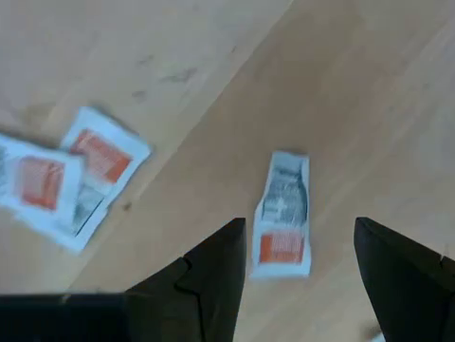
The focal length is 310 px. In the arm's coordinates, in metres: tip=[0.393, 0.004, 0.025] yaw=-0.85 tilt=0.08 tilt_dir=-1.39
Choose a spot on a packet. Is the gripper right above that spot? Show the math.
Packet: at (282, 232)
Spot straight below the gripper: (290, 197)
Error right in the picture: about -0.004 m
Error up in the picture: about -0.018 m
Picture right, in the arm's axes = (cos(yaw), sin(yaw)) = (cos(-0.85), sin(-0.85)) = (0.660, -0.751)
Picture up, in the arm's axes = (-sin(yaw), cos(yaw)) = (0.751, 0.660)
Move = error right * picture right + error up * picture up = -0.004 * (0.660, -0.751) + (-0.018) * (0.751, 0.660) = (-0.016, -0.009) m
Target = tip + move = (0.393, 0.004) + (-0.016, -0.009) = (0.377, -0.005) m
Length of the move = sqrt((-0.016)^2 + (-0.009)^2) = 0.018 m
Lined up (within 0.02 m)? 0.018 < 0.02, so yes
